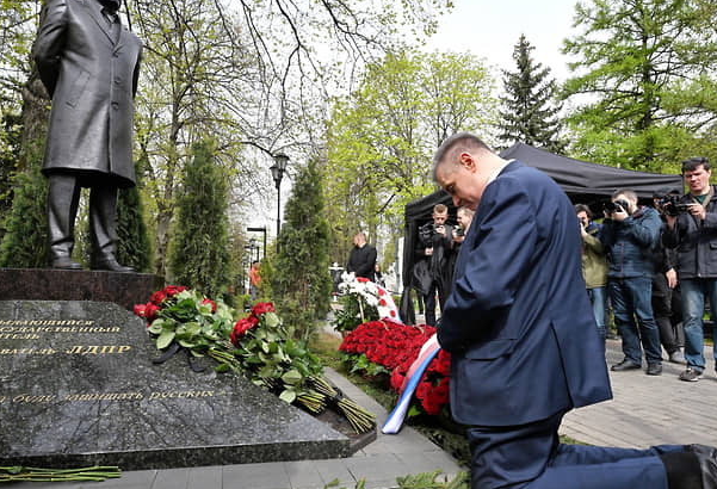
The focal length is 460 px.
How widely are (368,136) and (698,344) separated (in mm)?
18199

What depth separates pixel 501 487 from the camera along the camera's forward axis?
2.01 m

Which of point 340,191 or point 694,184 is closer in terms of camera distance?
point 694,184

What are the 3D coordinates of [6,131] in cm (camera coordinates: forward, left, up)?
(1460, 1156, 369)

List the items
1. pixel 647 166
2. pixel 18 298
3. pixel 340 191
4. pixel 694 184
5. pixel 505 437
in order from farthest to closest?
pixel 340 191, pixel 647 166, pixel 694 184, pixel 18 298, pixel 505 437

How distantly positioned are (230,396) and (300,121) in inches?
334

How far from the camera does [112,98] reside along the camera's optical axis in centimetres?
381

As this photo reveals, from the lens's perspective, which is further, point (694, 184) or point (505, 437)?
point (694, 184)

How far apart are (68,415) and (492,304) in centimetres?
237

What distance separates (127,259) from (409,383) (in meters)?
5.44

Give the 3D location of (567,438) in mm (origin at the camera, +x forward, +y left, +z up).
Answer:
(3433, -1526, -1427)

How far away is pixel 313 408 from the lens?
3178 mm

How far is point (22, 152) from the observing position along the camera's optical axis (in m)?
8.07

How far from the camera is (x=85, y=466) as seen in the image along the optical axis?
7.53ft

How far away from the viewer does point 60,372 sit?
8.89 ft

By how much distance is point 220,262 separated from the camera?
7107mm

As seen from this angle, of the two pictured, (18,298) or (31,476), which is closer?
(31,476)

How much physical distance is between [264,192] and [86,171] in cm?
1352

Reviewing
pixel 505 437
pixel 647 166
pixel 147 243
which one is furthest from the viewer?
pixel 647 166

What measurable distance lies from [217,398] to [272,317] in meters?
0.75

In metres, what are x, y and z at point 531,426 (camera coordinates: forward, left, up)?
(1.99, -0.74, -0.78)

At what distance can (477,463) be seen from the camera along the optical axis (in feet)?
6.85

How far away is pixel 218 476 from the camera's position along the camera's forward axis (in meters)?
2.34
